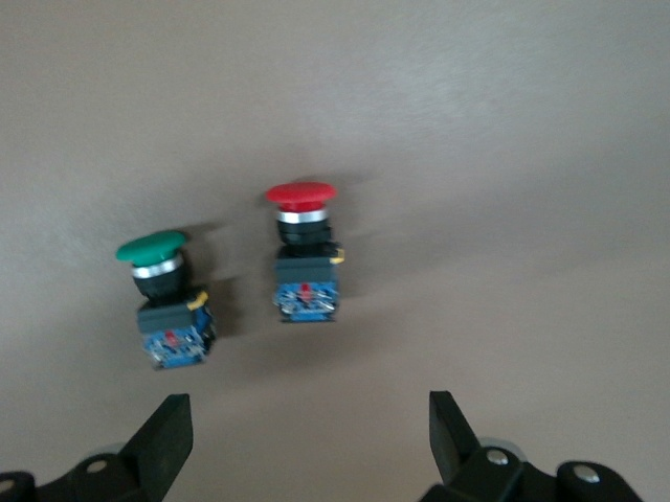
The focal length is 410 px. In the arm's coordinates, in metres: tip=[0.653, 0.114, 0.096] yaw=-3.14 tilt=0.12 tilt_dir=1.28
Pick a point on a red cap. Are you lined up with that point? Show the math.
Red cap: at (306, 196)
Going straight down, the gripper lands at: (322, 324)
Gap right in the image ≈ -0.007 m
Gap up in the image ≈ 0.076 m
Image right, in the arm's axes = (cos(yaw), sin(yaw)) = (cos(-3.14), sin(-3.14)) = (-1.000, -0.002)
Image up, in the arm's axes = (-sin(yaw), cos(yaw)) = (0.002, -1.000)
Move = gap right × image right + gap up × image up = -0.007 × (-1.000, -0.002) + 0.076 × (0.002, -1.000) = (0.007, -0.076) m
Goal = tip + move = (0.653, 0.114) + (0.007, -0.076) = (0.660, 0.038) m
Distance to move = √(0.007² + (-0.076)²) = 0.076 m
Lined up (within 0.02 m)? 0.076 ≥ 0.02, so no
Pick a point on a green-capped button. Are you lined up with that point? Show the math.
Green-capped button: at (150, 250)
Going straight down, the gripper lands at: (322, 324)
Gap right in the image ≈ -0.095 m
Gap up in the image ≈ 0.046 m
Image right, in the arm's axes = (cos(yaw), sin(yaw)) = (cos(-3.14), sin(-3.14)) = (-1.000, -0.002)
Image up, in the arm's axes = (-sin(yaw), cos(yaw)) = (0.002, -1.000)
Move = gap right × image right + gap up × image up = -0.095 × (-1.000, -0.002) + 0.046 × (0.002, -1.000) = (0.095, -0.046) m
Goal = tip + move = (0.653, 0.114) + (0.095, -0.046) = (0.748, 0.068) m
Distance to move = √(0.095² + (-0.046)²) = 0.106 m
Lined up (within 0.02 m)? 0.106 ≥ 0.02, so no
